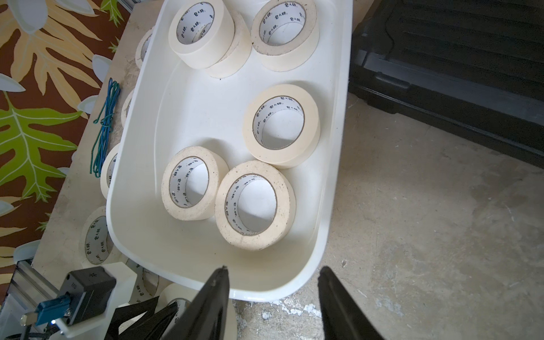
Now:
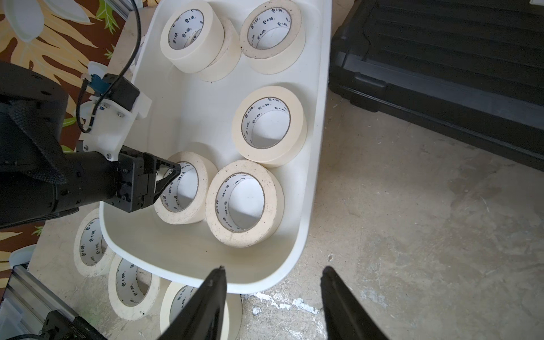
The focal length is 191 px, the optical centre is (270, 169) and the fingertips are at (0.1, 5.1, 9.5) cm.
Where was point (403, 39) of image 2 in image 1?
[429, 38]
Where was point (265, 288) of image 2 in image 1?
[283, 296]
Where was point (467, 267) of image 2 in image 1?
[489, 278]
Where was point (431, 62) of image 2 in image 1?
[460, 62]
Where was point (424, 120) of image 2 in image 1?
[446, 124]
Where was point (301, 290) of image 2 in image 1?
[313, 295]
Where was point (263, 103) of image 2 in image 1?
[275, 102]
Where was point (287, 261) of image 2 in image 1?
[305, 268]
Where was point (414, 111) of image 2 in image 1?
[436, 114]
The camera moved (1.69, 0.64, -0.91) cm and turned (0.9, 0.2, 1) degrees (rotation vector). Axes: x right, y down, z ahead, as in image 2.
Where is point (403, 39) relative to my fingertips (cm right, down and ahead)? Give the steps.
Match in image 1: (429, 38)
Lens distortion: small
Corrected for the turn = (429, 38) rotated by (-0.9, -0.2, -1) degrees = (424, 40)
Parallax in x = 424 - 403 = 21 px
Pixels from centre = 424 - 270 = 154 px
Depth = (focal length · move right - pixels from centre · move ahead) / parallax = (191 · 1.69 - 154 · (-0.91)) / 21 = (322.79 - (-140.14)) / 21 = 462.93 / 21 = 22.0 cm
Right of the camera ≈ 15.3 cm
Down from the camera ≈ -14.0 cm
Offset = (right, down, depth) - fingertips = (15.3, -14.0, 22.0) - (0.1, 5.1, 9.5) = (15.2, -19.1, 12.5) cm
Is that point where the fingertips would close? no
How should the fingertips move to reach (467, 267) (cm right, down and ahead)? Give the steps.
Match in image 1: (489, 278)
Lens distortion: small
Corrected for the turn = (489, 278) rotated by (-0.9, -0.2, -1) degrees = (491, 278)
Parallax in x = 491 - 467 = 24 px
Pixels from centre = 491 - 270 = 221 px
Depth = (focal length · move right - pixels from centre · move ahead) / parallax = (191 · 1.69 - 221 · (-0.91)) / 24 = (322.79 - (-201.11)) / 24 = 523.9 / 24 = 21.8 cm
Right of the camera ≈ 22.5 cm
Down from the camera ≈ 10.4 cm
Offset = (right, down, depth) - fingertips = (22.5, 10.4, 21.8) - (0.1, 5.1, 9.5) = (22.4, 5.3, 12.3) cm
Is that point where the fingertips would close? no
